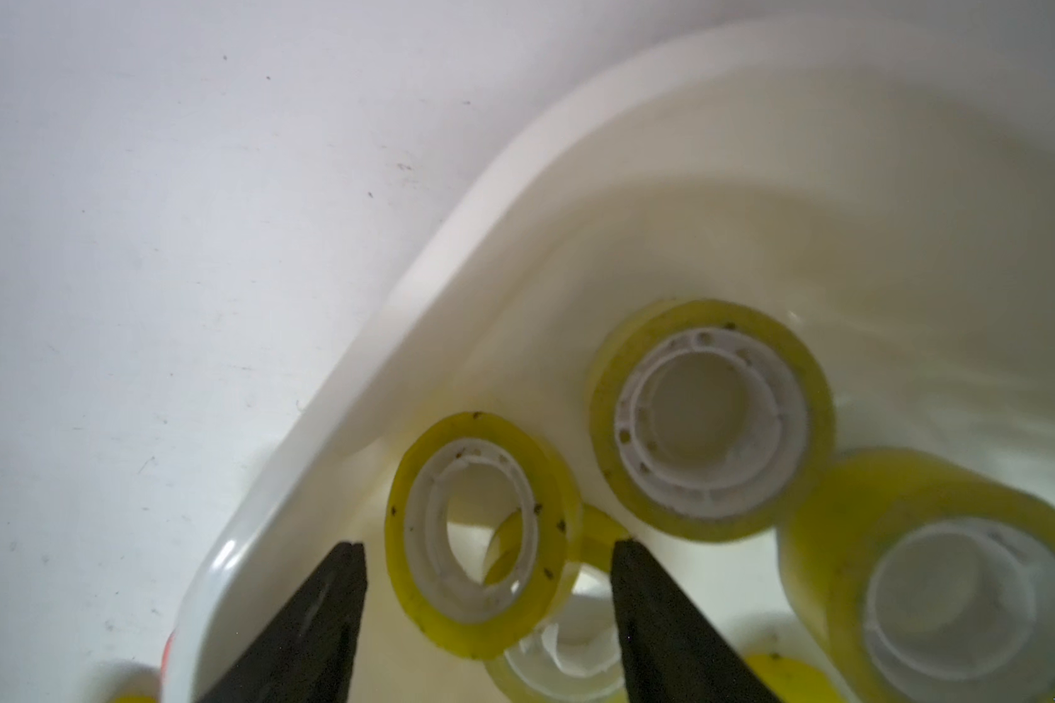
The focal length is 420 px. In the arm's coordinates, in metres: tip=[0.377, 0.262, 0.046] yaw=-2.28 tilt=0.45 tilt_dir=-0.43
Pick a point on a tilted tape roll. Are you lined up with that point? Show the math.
Tilted tape roll: pixel (479, 429)
Spot straight below the gripper: (500, 499)
Gap right in the image ≈ -0.004 m
Gap up in the image ≈ 0.024 m
Image right, in the arm's axes = (cos(yaw), sin(yaw)) = (cos(-2.28), sin(-2.28)) = (-0.651, -0.759)
Image up, in the arm's axes = (-sin(yaw), cos(yaw)) = (0.759, -0.651)
Move = gap right × image right + gap up × image up = -0.004 × (-0.651, -0.759) + 0.024 × (0.759, -0.651) = (0.021, -0.013) m
Goal = tip + move = (0.377, 0.262) + (0.021, -0.013) = (0.398, 0.249) m
Distance to move = √(0.021² + (-0.013)²) = 0.025 m
Lined up (within 0.02 m)? 0.025 ≥ 0.02, so no
